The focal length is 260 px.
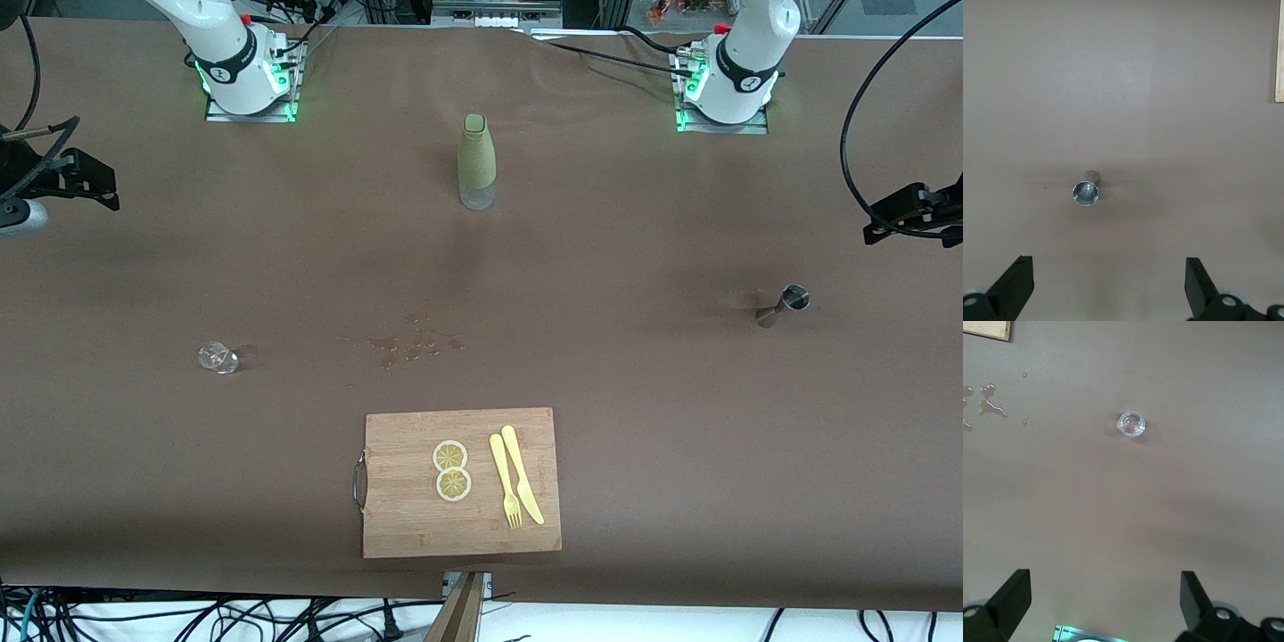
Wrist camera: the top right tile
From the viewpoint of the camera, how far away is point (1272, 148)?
59.6 cm

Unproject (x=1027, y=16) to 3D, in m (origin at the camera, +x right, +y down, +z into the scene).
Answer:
(-0.196, -0.295, 0.531)

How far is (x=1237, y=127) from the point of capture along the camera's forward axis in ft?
1.919

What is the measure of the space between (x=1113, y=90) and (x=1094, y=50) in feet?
0.303

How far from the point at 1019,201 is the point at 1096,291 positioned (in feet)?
0.972

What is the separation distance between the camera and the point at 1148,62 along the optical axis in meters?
0.554

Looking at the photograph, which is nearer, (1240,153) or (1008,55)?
(1008,55)

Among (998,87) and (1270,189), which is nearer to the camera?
(998,87)

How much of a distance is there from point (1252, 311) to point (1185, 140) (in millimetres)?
503

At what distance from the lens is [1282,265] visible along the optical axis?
0.653m

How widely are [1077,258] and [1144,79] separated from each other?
44.9 centimetres

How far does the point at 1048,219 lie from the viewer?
24.06 inches

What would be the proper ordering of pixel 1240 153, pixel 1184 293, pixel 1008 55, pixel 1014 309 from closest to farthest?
pixel 1014 309, pixel 1008 55, pixel 1240 153, pixel 1184 293

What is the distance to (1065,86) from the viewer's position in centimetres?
55.8

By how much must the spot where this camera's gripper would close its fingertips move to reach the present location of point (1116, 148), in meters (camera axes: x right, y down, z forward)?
(-0.008, -0.090, 0.422)

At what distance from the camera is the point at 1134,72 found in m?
0.557

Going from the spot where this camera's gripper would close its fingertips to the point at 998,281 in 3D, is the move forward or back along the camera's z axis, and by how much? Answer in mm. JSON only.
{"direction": "back", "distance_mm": 42}

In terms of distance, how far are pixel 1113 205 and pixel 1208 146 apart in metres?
0.259

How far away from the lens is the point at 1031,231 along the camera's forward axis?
2.020 feet

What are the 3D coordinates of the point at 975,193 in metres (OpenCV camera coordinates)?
(-0.338, 0.076, 0.595)

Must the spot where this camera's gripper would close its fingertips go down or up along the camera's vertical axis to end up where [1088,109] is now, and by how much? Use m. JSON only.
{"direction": "up", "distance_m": 0.174}

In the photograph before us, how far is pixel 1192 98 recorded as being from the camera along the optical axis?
0.571 meters

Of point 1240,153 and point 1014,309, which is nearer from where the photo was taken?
point 1014,309

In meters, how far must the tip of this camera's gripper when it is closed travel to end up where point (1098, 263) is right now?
0.511

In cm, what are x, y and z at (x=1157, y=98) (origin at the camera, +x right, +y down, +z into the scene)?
(7.4, -13.6, 56.8)

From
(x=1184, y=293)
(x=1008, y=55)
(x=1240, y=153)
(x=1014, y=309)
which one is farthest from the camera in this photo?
(x=1184, y=293)

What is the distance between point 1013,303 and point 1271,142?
62.3 cm
